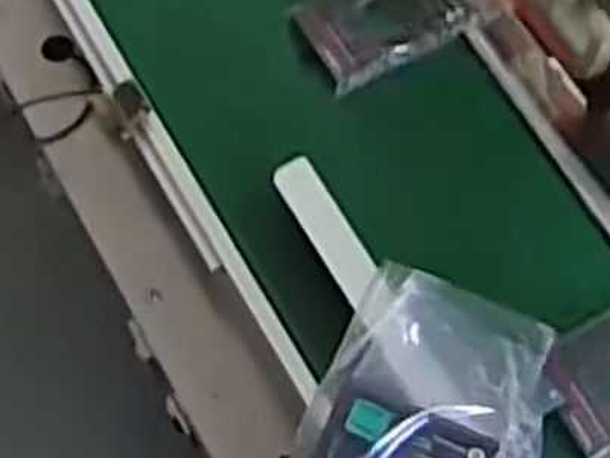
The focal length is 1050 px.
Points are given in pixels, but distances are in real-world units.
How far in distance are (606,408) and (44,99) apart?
543mm

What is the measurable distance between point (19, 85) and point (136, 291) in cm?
22.0

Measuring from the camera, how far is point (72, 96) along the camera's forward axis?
3.097 ft

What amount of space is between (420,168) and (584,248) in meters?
0.14

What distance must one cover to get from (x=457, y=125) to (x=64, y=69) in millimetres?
362

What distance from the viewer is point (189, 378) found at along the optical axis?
86.1 cm

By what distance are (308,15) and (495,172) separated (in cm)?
20.5

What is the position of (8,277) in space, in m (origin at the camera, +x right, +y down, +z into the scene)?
(-0.447, 0.074, 1.589)

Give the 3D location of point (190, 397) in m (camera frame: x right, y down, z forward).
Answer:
(-0.093, 0.138, 0.857)

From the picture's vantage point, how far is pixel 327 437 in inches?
19.04

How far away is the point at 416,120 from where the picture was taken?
85.4 centimetres

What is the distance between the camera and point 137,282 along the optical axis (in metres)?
0.89

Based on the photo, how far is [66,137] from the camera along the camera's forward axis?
930 millimetres

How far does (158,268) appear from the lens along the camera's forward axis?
2.933 feet

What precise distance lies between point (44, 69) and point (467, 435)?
0.62m

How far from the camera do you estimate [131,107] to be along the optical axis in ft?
2.79

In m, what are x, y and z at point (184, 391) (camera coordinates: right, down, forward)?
(-0.099, 0.134, 0.861)

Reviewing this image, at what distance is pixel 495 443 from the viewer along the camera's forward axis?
47.1 centimetres
